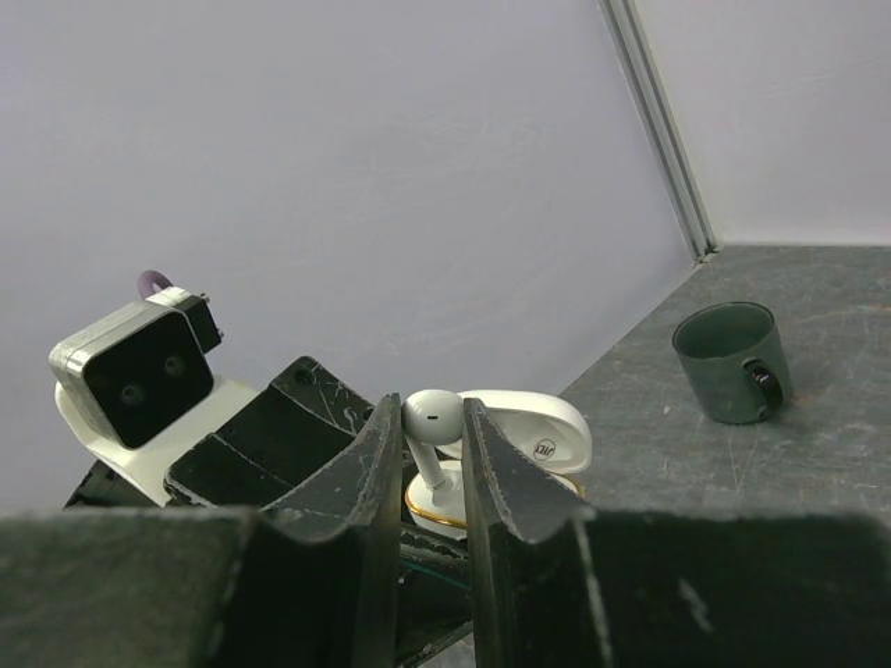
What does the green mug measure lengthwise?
Roughly 4.7 inches
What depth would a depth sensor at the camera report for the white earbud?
Roughly 5.6 inches
